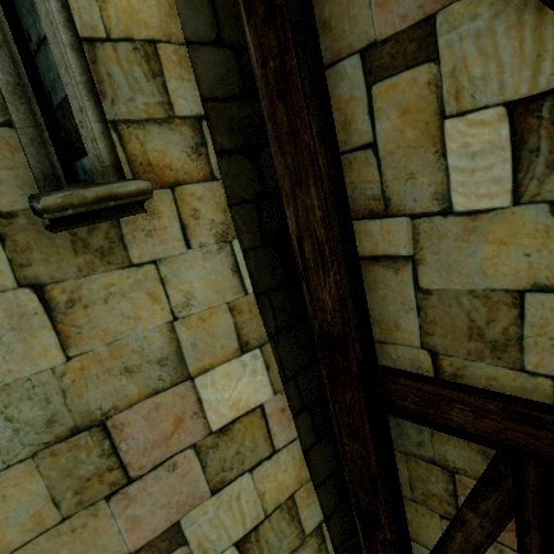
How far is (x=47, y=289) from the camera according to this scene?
1997 millimetres

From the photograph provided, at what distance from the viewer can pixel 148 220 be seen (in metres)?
2.28

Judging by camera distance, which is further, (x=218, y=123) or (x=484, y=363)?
(x=218, y=123)

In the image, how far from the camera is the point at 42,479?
76.4 inches

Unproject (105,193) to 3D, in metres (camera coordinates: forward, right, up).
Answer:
(1.96, -0.78, 0.38)

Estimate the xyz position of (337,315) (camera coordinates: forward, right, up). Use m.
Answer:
(2.52, 0.39, -0.25)

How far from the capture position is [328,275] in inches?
97.1

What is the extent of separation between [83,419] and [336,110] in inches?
81.8

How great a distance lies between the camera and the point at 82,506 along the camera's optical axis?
203cm

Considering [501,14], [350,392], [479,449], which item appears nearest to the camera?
[501,14]

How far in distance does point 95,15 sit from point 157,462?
7.53 ft

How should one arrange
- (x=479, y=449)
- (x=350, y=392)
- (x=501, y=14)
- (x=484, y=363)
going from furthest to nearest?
(x=350, y=392) > (x=479, y=449) > (x=484, y=363) > (x=501, y=14)

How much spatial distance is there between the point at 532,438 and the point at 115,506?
7.00 ft

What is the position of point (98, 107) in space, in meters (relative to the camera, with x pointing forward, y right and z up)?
(2.08, -0.85, 0.81)

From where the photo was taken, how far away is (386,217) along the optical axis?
2.25 m

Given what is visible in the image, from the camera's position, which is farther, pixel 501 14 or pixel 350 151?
pixel 350 151

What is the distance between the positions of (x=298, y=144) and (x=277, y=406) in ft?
5.54

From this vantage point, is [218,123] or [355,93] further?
[218,123]

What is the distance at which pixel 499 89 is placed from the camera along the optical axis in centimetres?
163

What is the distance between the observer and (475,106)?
172 centimetres

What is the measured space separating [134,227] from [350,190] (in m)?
1.21

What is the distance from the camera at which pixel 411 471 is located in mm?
2737

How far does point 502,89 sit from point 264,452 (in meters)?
2.41
